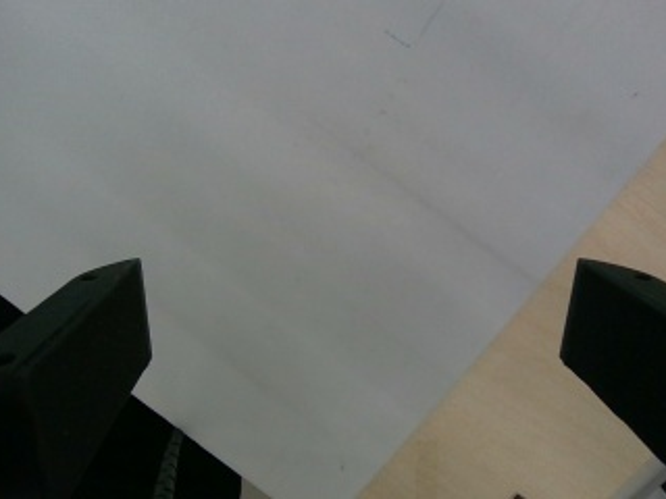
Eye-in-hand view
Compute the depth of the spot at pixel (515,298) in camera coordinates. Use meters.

Approximately 0.309 m.

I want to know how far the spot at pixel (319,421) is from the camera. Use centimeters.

I'd estimate 33.2 cm.

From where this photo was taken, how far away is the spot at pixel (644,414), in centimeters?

Maybe 7.9 cm.

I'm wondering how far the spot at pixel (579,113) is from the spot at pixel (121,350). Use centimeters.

Approximately 30.4 cm.

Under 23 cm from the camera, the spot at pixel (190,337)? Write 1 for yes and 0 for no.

0

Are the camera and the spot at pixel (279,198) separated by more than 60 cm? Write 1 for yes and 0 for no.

0

